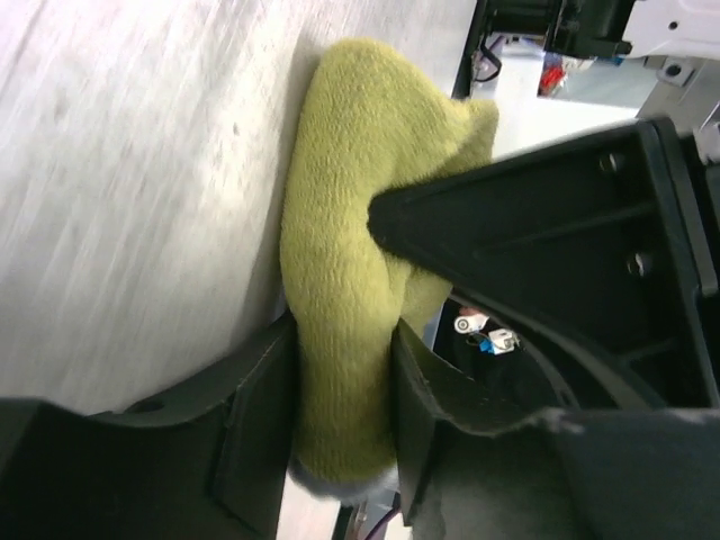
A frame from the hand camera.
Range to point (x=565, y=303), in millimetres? about 130 millimetres
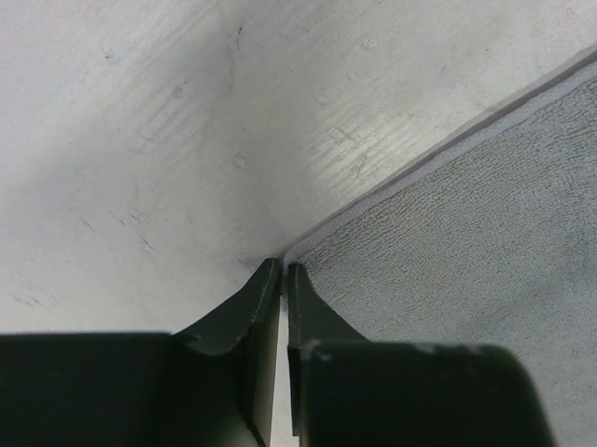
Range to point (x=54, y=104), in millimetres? about 115 millimetres
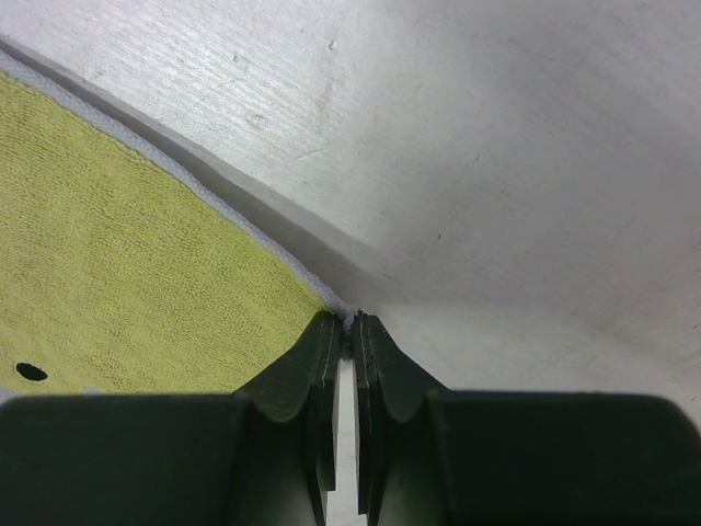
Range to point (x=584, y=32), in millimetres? about 102 millimetres
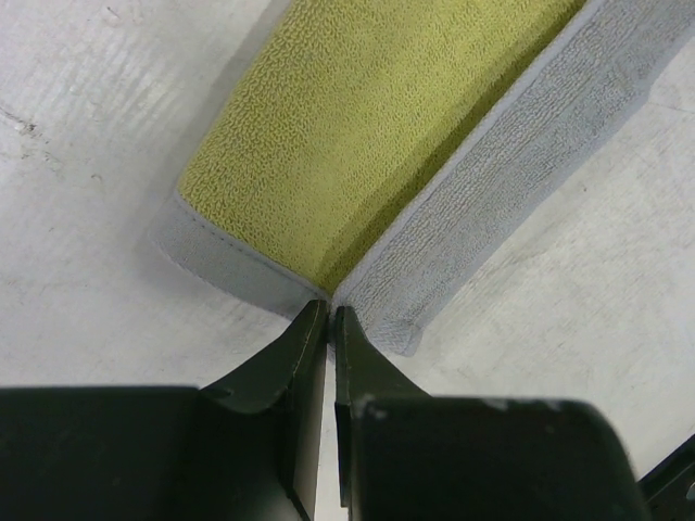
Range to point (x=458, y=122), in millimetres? about 154 millimetres
